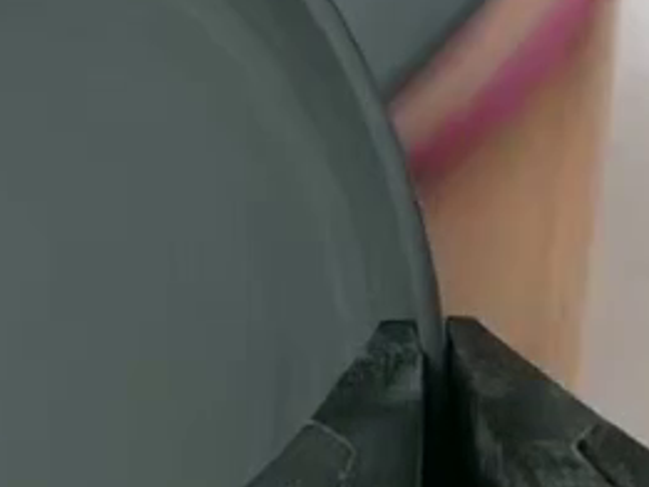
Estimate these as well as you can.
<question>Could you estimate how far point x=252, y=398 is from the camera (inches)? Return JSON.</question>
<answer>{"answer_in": 5.0}</answer>
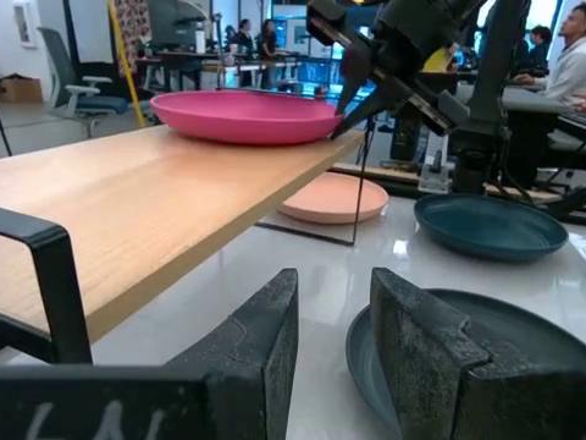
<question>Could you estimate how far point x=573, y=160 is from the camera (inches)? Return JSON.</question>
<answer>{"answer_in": 35.4}</answer>
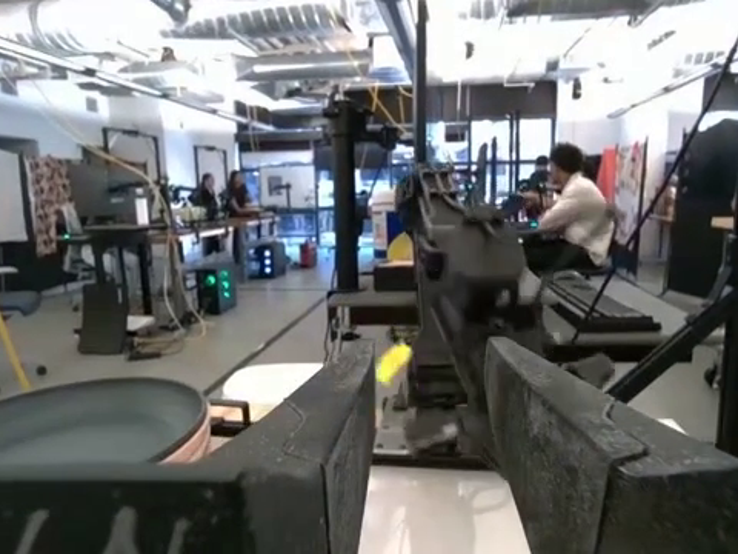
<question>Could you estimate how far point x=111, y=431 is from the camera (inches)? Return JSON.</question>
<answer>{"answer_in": 14.6}</answer>
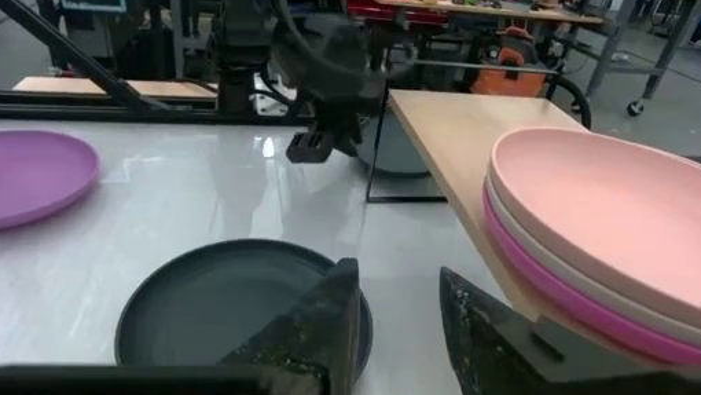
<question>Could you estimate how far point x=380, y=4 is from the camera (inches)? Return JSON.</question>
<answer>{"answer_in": 115.8}</answer>
